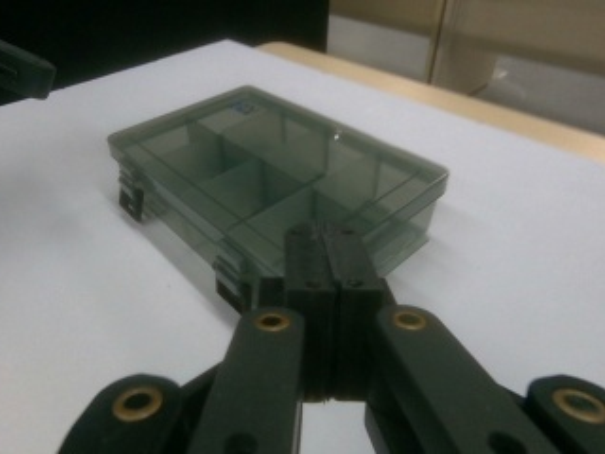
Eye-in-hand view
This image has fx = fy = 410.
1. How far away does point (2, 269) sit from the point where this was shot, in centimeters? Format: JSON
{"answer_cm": 24.6}
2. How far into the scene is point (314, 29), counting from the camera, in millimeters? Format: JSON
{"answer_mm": 1331}
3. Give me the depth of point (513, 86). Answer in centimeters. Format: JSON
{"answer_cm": 214.9}
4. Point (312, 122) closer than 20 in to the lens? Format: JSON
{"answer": true}
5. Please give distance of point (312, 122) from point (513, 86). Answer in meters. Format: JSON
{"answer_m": 2.214}
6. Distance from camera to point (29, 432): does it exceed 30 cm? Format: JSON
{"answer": false}
